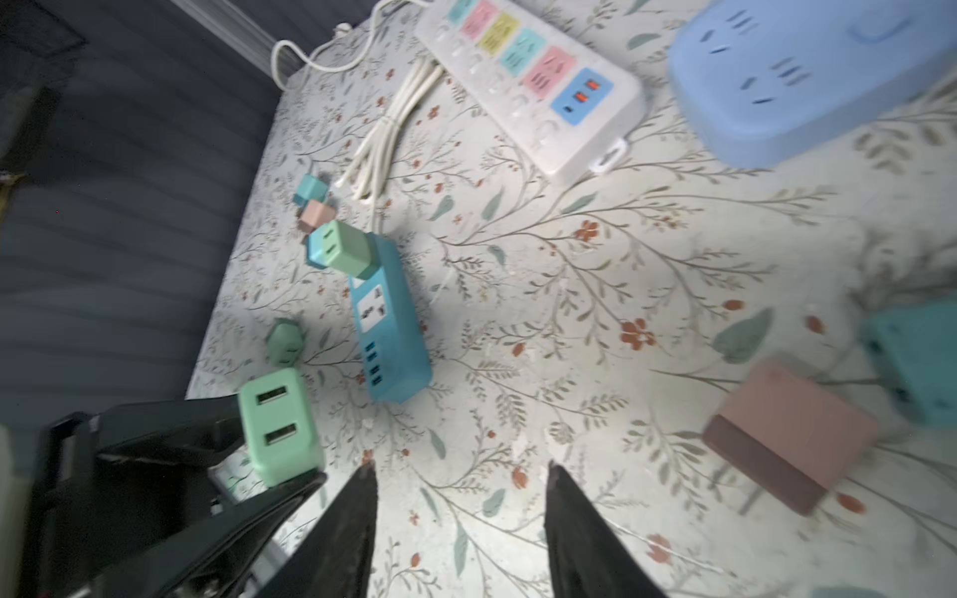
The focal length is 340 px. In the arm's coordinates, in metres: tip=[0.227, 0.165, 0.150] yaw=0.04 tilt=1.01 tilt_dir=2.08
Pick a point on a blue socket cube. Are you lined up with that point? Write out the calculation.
Blue socket cube: at (808, 77)
Going straight down, the gripper lands at: (595, 458)
Error right in the picture ≈ 0.134 m
Error up in the picture ≈ 0.159 m
Picture right, in the arm's axes = (cos(yaw), sin(yaw)) = (cos(0.04), sin(0.04)) = (0.999, 0.040)
Picture up, in the arm's axes = (-sin(yaw), cos(yaw)) = (-0.040, 0.999)
Move = error right · picture right + error up · picture up = 0.134 · (0.999, 0.040) + 0.159 · (-0.040, 0.999) = (0.128, 0.164) m
New position = tip + move = (0.227, 0.165) + (0.128, 0.164) = (0.355, 0.329) m
Distance to move = √(0.128² + 0.164²) = 0.208 m
Lined up (within 0.02 m)? 0.208 ≥ 0.02, so no
